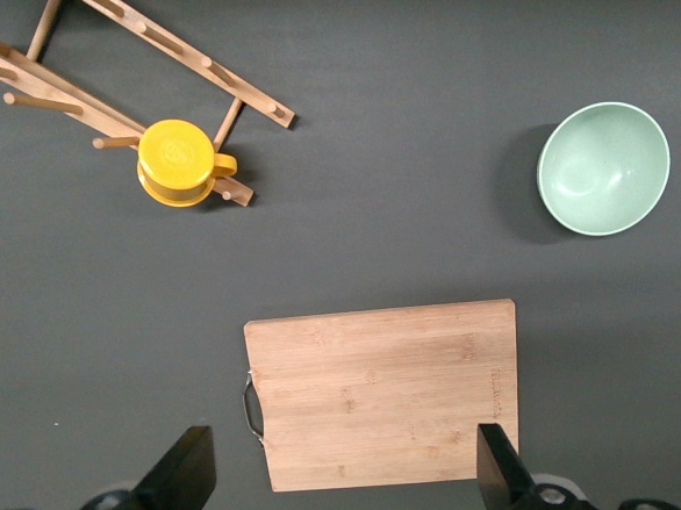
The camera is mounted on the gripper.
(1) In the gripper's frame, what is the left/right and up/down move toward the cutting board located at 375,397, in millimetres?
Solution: 10 mm to the right, then 118 mm down
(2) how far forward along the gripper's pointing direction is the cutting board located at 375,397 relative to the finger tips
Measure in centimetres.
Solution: 39.8 cm
